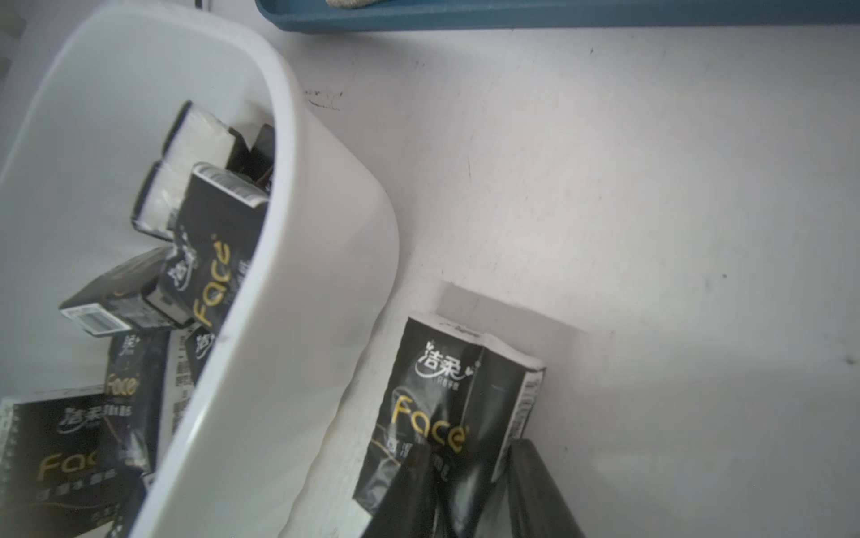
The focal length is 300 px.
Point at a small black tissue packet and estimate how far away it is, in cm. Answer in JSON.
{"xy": [464, 385], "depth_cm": 8.5}
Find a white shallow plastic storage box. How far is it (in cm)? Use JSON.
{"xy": [150, 57], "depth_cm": 11.6}
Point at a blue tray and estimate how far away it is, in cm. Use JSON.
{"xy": [365, 21], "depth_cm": 13.4}
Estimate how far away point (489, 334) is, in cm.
10.6
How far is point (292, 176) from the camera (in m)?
0.063
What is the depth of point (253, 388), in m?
0.072
